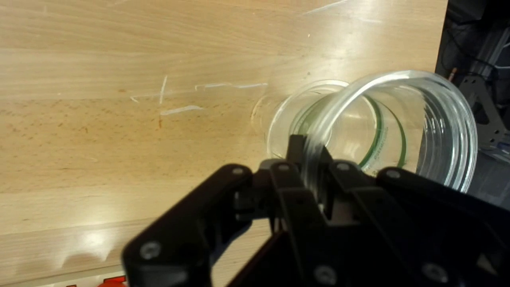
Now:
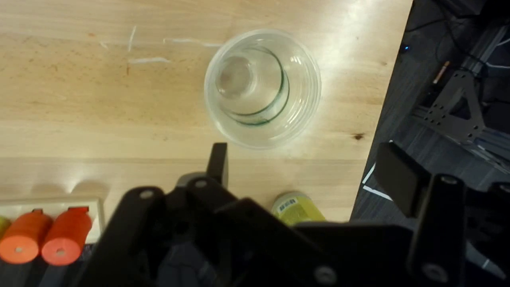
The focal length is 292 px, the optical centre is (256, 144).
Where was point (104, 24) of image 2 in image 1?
[134, 78]
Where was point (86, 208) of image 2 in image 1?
[123, 277]
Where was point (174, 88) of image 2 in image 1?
[209, 135]
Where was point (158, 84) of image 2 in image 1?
[192, 133]
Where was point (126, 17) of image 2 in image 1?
[156, 69]
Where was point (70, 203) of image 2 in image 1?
[105, 274]
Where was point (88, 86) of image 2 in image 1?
[120, 145]
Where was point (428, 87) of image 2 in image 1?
hidden
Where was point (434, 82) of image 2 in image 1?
hidden
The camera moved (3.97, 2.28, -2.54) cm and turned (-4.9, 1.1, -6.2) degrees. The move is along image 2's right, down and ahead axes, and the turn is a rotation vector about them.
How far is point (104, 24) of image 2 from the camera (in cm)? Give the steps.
Same point in image 1: (134, 78)
Lens distortion: small
Corrected for the turn = (134, 78) rotated by (4.9, -1.1, 6.2) degrees = (134, 37)
Disparity in x = 134 − 104 = 30 px
Pixels from centre = 134 − 256 = -122 px
Depth = (focal length × move right − pixels from centre × move ahead) / disparity = (292 × 3.97 − (-122) × (-2.54)) / 30 = (1159.24 − 309.88) / 30 = 849.36 / 30 = 28.3 cm
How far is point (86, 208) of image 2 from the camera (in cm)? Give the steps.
Same point in image 1: (123, 277)
Lens distortion: small
Corrected for the turn = (123, 277) rotated by (4.9, -1.1, 6.2) degrees = (109, 234)
Disparity in y = 234 − 208 = 26 px
Pixels from centre = 234 − 144 = 90 px
Depth = (focal length × move down − pixels from centre × move ahead) / disparity = (292 × 2.28 − 90 × (-2.54)) / 26 = (665.76 − (-228.6)) / 26 = 894.36 / 26 = 34.4 cm
